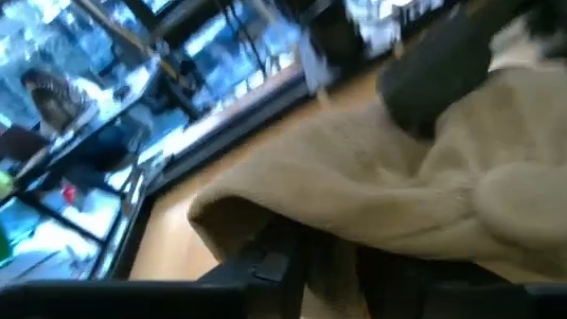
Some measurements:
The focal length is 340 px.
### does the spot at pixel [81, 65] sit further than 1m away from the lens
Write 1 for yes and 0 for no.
1

